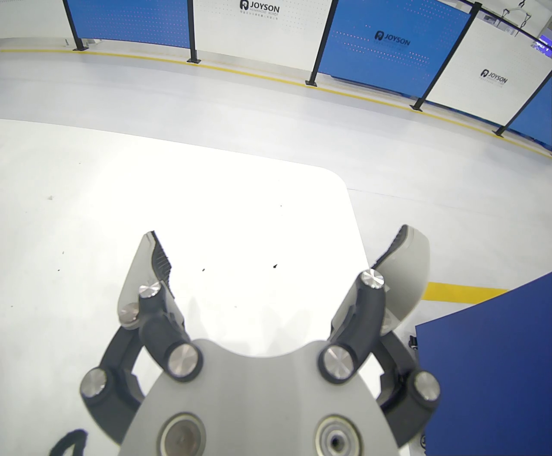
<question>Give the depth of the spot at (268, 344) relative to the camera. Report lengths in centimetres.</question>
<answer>Somewhere near 21.7 centimetres.</answer>
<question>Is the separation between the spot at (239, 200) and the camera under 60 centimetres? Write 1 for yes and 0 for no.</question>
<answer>1</answer>
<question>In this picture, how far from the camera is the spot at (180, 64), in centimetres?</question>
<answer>About 223.2 centimetres.</answer>
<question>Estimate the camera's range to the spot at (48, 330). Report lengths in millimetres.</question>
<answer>Approximately 192 millimetres.</answer>
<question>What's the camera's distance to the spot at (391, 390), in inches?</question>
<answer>Approximately 2.7 inches.</answer>
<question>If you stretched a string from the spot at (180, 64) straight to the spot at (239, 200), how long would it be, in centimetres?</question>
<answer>Somewhere around 270.7 centimetres.</answer>
